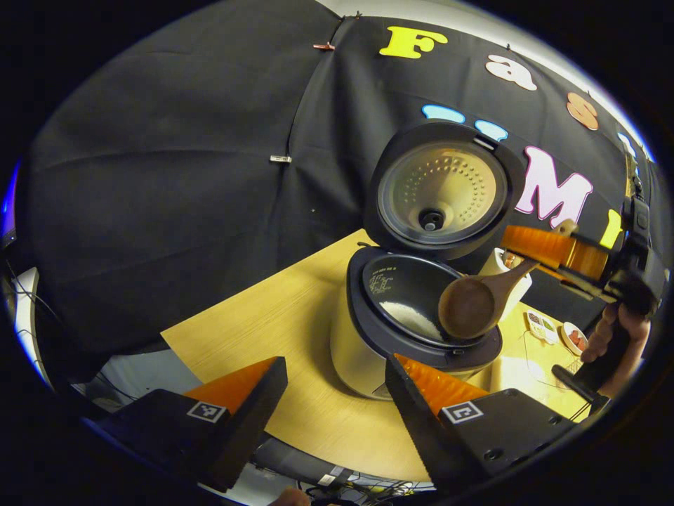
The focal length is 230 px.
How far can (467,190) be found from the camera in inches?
11.47

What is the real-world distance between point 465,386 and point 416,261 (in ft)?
0.99

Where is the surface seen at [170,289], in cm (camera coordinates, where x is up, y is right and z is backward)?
(-14.8, -60.3, -64.2)

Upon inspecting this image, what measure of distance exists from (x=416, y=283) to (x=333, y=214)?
61.5 cm

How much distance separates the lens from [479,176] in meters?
0.26

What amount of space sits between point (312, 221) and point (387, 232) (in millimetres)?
664

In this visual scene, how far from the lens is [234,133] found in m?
0.61

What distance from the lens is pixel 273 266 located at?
111.8cm

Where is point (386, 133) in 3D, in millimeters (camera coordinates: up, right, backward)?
(527, 190, -740)

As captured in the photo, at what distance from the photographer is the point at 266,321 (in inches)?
14.28

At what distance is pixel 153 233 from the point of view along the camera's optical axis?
1.695 ft

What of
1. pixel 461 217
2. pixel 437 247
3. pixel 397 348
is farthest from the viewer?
pixel 437 247

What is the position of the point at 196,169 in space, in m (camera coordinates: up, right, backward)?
(0.303, -0.442, -0.559)

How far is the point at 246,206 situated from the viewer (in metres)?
0.83

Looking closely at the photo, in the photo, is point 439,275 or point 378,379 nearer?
point 378,379

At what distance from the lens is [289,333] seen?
13.89 inches

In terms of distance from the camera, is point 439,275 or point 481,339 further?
point 439,275

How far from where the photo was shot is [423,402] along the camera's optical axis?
0.255ft

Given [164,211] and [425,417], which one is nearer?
[425,417]

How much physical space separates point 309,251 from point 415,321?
72.2 centimetres

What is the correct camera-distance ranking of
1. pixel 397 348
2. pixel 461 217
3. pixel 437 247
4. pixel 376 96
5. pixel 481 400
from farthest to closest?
pixel 376 96, pixel 437 247, pixel 461 217, pixel 397 348, pixel 481 400

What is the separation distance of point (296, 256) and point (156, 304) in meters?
0.68

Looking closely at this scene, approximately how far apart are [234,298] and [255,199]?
59.5 cm
